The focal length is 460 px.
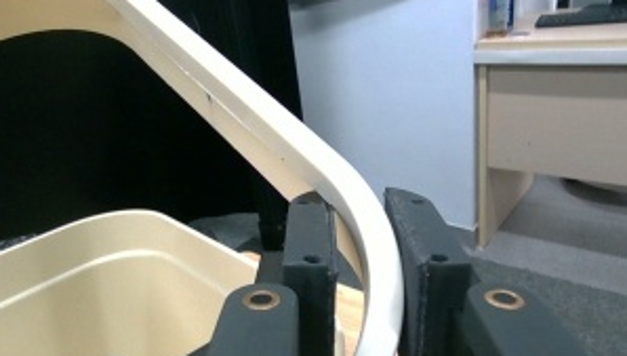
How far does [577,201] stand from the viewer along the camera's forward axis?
181.3 cm

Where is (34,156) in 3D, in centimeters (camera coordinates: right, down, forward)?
(-79.2, -5.9, 130.4)

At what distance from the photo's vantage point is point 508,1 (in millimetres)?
1349

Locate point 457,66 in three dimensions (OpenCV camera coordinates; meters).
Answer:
(0.450, -0.347, 1.435)

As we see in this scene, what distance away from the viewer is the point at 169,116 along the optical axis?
1.596m

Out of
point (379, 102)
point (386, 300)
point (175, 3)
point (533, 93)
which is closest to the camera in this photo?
point (386, 300)

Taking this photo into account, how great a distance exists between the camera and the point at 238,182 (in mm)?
1858

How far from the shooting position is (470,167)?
1.556 meters

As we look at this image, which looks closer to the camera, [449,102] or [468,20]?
[468,20]

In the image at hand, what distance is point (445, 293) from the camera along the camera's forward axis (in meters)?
0.075

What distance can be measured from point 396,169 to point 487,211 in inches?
14.34

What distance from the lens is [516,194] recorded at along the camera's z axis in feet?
6.064

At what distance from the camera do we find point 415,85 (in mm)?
1556

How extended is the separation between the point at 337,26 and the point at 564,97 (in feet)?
2.586

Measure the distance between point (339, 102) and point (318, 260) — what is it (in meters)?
1.748

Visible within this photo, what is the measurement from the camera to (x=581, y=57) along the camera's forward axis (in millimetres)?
1211

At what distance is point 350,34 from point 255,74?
0.367 metres

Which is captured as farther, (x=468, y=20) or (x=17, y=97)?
(x=468, y=20)

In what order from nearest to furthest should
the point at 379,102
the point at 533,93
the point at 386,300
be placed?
the point at 386,300 → the point at 533,93 → the point at 379,102

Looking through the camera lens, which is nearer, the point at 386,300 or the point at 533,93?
the point at 386,300

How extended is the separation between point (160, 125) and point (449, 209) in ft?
3.514

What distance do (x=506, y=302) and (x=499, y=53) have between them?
1428mm

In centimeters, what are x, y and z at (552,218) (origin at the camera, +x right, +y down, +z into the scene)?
(92.4, 15.6, 174.4)
